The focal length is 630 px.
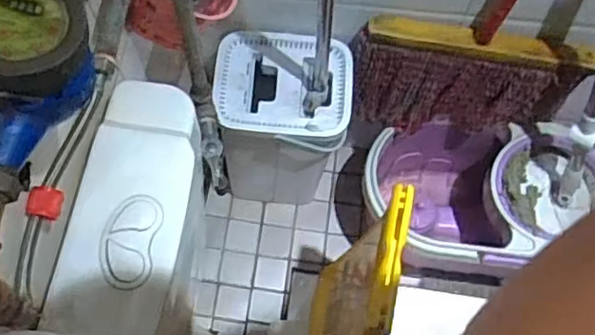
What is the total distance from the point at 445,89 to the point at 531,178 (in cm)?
25.0

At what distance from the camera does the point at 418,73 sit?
108.0 centimetres

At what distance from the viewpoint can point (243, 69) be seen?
42.40 inches

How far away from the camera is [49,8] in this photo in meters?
0.39

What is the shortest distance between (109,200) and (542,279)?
1.527ft

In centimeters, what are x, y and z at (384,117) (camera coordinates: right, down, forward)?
(16.8, -9.8, 124.3)

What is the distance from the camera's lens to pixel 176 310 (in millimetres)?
1334

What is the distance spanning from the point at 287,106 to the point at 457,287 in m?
0.64

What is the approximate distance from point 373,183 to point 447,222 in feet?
1.07

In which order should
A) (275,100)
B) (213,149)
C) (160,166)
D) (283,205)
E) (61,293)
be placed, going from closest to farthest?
(61,293), (160,166), (213,149), (275,100), (283,205)

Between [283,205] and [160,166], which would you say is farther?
[283,205]

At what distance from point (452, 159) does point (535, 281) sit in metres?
1.16

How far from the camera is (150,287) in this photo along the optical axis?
23.30 inches

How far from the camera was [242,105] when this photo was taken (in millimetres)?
1052

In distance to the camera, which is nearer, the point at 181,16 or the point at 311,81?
the point at 181,16

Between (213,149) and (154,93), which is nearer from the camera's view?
(154,93)

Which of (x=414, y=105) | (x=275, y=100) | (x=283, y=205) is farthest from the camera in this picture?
(x=283, y=205)

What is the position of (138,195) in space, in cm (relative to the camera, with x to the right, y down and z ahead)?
(-16.1, 2.8, 63.2)

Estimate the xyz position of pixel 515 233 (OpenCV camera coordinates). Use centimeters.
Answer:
(39.1, 12.0, 116.5)

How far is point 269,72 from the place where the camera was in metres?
1.09

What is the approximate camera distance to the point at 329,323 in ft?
3.72

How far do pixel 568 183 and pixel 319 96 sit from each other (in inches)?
19.52

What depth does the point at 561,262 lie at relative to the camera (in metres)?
0.28
